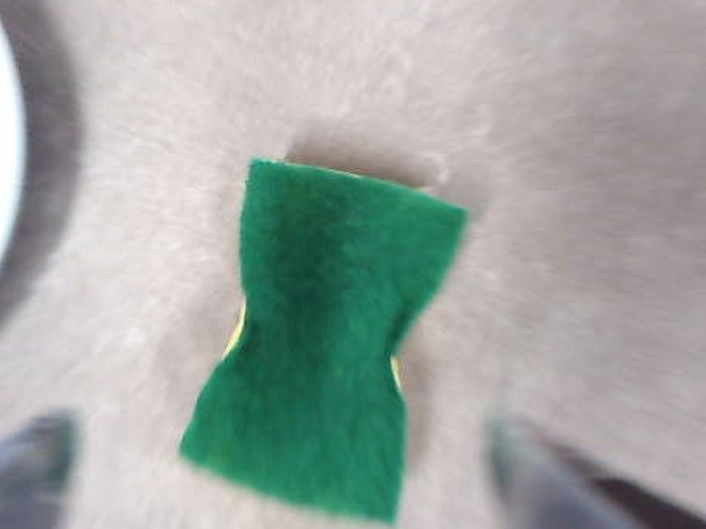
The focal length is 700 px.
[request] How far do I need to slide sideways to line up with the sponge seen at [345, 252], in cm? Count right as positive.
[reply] +1.9
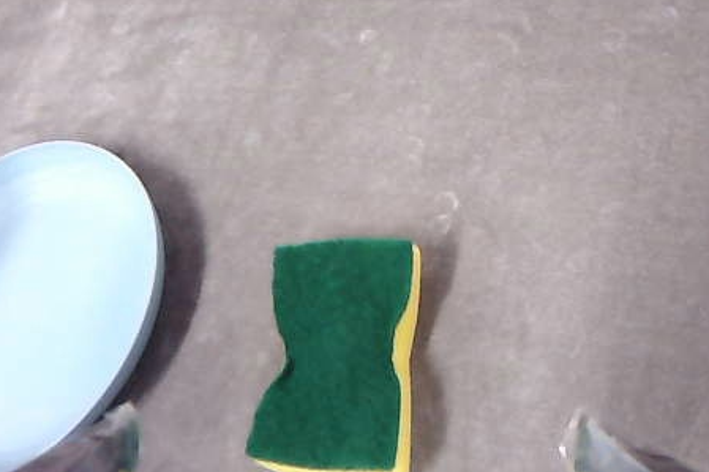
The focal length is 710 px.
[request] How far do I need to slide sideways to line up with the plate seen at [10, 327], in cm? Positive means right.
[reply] -20.1
